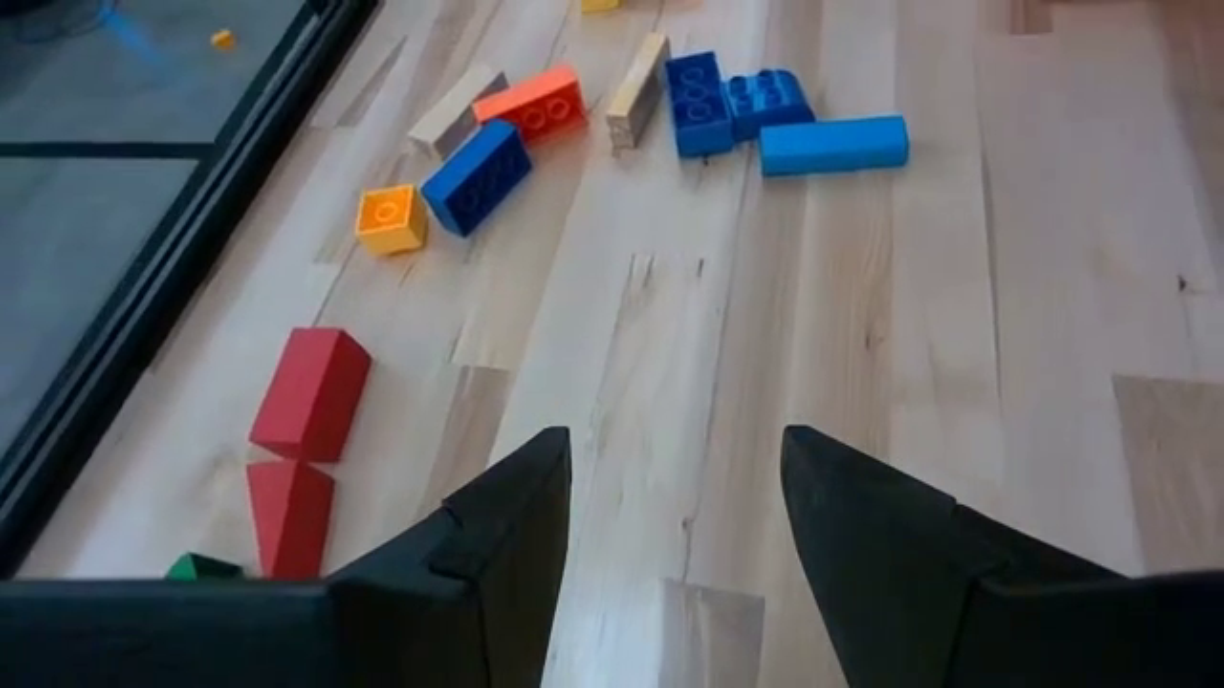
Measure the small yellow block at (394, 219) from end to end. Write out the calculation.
Actual size ≈ 3.9 cm
Endpoints: (357, 225), (425, 215)
Size in pixels = √((425 - 357)² + (225 - 215)²) = 69 px
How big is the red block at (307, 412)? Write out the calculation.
Actual size ≈ 6.4 cm
Endpoints: (290, 457), (340, 331)
Size in pixels = √((340 - 290)² + (457 - 331)²) = 136 px
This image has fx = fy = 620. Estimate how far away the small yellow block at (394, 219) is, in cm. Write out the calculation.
Distance = focal length × actual size / size in pixels = 620 × 3.9 / 69 = 35.0 cm
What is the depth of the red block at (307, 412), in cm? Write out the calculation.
Distance = focal length × actual size / size in pixels = 620 × 6.4 / 136 = 29.2 cm
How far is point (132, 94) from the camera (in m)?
2.278
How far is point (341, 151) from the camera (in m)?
0.426
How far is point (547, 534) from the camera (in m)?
0.085
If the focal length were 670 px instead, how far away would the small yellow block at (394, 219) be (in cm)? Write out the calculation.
Distance = focal length × actual size / size in pixels = 670 × 3.9 / 69 = 37.9 cm
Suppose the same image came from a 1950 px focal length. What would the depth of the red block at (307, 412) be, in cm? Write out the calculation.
Distance = focal length × actual size / size in pixels = 1950 × 6.4 / 136 = 91.8 cm
